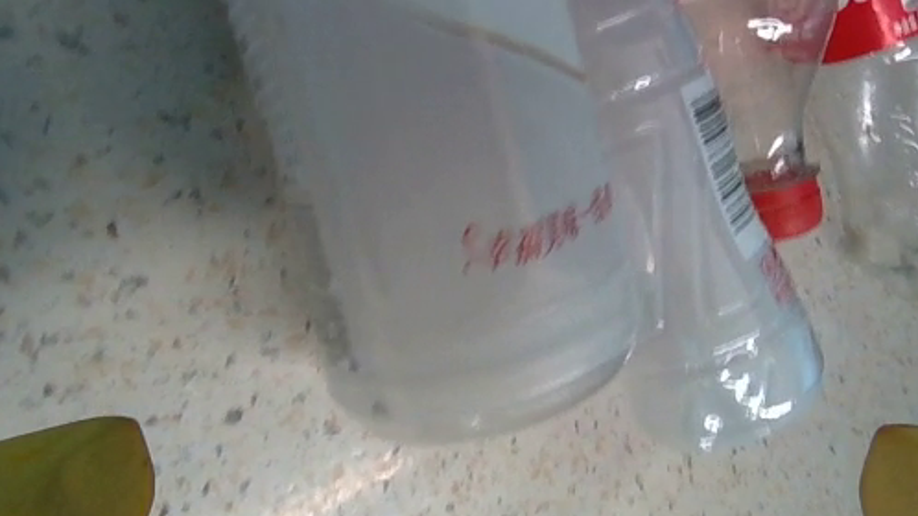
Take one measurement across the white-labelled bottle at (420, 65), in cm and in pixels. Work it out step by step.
True span ≈ 5.9 cm
Edges: (264, 112), (570, 21)
Span in pixels = √((570 − 264)² + (112 − 21)²) = 319 px
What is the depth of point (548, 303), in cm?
12.7
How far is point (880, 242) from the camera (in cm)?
30.1
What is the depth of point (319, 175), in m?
0.124
